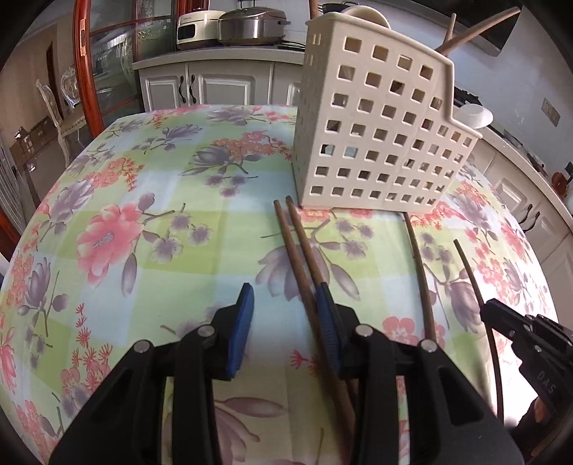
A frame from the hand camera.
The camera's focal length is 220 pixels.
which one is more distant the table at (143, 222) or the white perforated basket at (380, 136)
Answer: the table
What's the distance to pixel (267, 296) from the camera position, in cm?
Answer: 13.4 centimetres
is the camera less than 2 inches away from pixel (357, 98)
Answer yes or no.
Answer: no
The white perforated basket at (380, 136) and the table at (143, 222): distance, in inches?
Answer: 7.7 inches
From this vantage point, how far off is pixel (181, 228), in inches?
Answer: 6.3 inches
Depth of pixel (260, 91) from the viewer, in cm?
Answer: 62.5 centimetres
